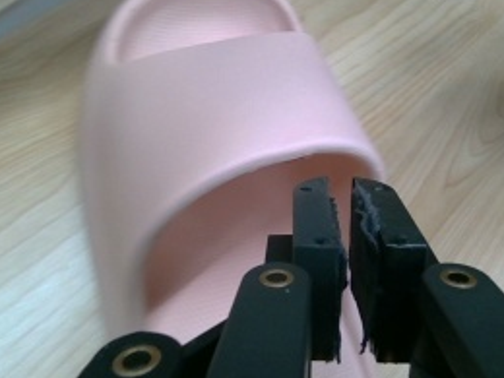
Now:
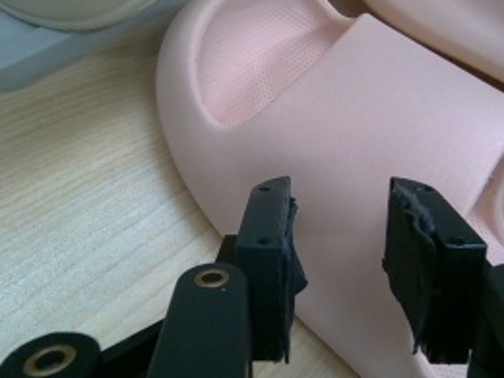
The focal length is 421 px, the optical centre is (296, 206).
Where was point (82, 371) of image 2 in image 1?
on the gripper
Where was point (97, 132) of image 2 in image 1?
out of view
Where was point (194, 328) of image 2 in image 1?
on the gripper
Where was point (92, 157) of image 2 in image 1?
out of view
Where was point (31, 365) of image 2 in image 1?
on the gripper
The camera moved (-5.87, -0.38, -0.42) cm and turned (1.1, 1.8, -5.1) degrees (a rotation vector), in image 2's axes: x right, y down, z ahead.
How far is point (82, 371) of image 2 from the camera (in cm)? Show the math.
Same point in image 1: it moves with the camera, so can't triangulate
Depth by eye ≈ 5.6 cm
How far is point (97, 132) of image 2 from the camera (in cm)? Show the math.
Same point in image 1: out of view, so can't triangulate
Depth by eye ≈ 16.6 cm
